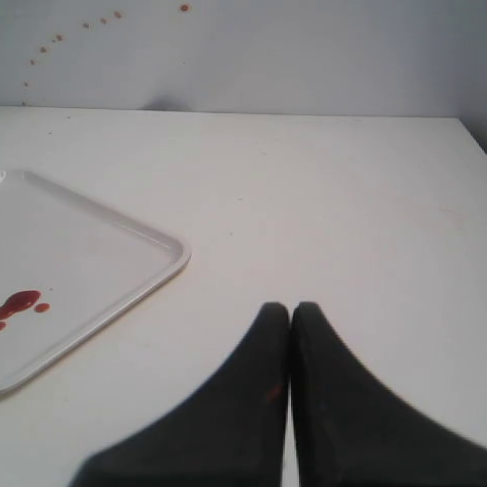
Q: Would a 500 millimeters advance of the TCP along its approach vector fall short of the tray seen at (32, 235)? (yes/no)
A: no
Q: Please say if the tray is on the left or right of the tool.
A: left
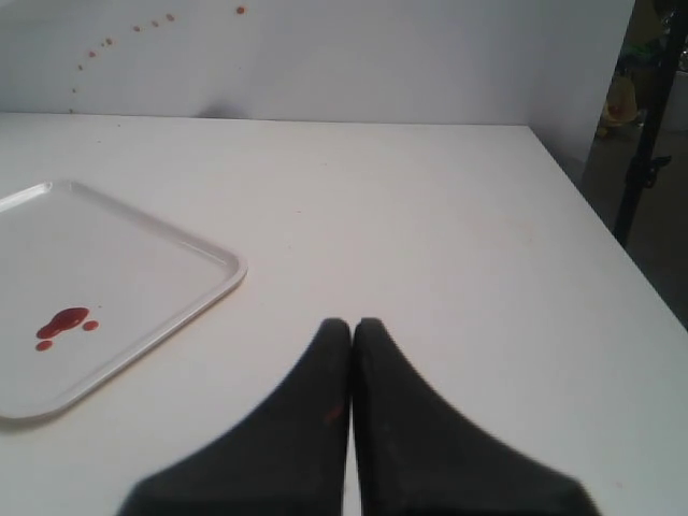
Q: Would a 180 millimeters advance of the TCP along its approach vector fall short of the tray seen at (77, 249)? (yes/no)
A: yes
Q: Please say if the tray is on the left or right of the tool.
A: left
